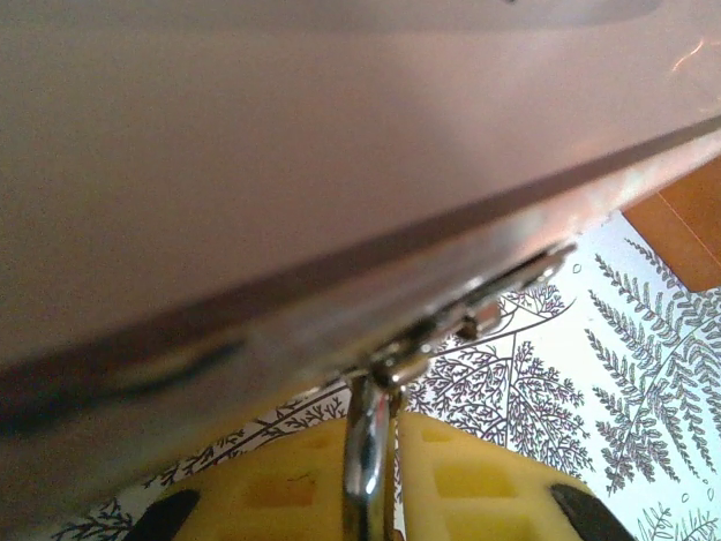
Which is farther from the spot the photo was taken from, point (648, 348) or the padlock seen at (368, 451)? point (648, 348)
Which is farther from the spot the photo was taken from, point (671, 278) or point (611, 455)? point (671, 278)
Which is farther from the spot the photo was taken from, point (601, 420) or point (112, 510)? point (601, 420)
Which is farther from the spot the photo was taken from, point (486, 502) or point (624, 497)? point (624, 497)
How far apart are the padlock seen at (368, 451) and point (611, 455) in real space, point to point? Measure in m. 0.113 m
